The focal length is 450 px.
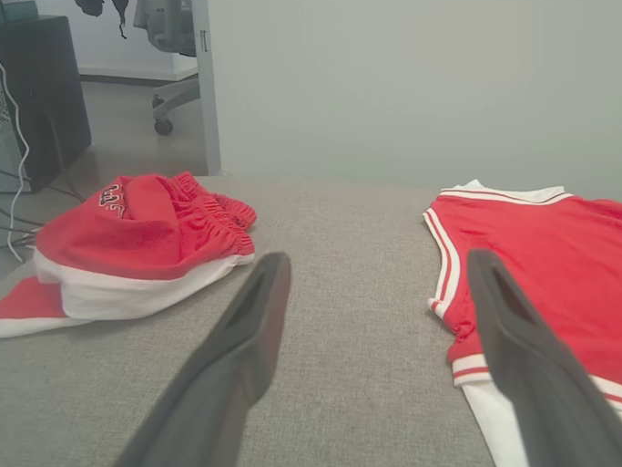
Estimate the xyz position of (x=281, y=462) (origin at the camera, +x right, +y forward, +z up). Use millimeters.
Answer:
(-15, 236, -119)

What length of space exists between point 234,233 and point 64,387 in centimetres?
14.8

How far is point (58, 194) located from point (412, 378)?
1530 mm

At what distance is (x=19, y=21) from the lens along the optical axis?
1.410 meters

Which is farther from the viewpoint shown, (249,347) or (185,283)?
(185,283)

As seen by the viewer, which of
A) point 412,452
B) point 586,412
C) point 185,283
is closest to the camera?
point 586,412

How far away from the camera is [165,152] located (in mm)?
1958

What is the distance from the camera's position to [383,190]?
0.535 metres

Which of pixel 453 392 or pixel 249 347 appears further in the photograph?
pixel 453 392

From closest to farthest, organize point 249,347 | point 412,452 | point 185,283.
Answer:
point 249,347 < point 412,452 < point 185,283

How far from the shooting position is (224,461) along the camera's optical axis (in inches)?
2.85

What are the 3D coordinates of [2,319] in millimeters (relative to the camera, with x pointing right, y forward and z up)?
(-209, 337, -59)

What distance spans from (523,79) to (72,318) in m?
0.759

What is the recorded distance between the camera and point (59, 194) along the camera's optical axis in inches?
60.24

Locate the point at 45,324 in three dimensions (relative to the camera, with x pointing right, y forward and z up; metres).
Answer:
(-0.176, 0.328, -0.061)

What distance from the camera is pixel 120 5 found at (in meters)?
2.153

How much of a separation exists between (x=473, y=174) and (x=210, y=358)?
841 millimetres

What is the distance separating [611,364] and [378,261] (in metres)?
0.192

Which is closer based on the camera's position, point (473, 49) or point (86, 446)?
point (86, 446)

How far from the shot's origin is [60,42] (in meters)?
1.634

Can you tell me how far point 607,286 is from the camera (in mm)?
322

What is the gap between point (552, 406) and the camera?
6.1cm

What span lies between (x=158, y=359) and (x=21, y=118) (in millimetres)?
1381
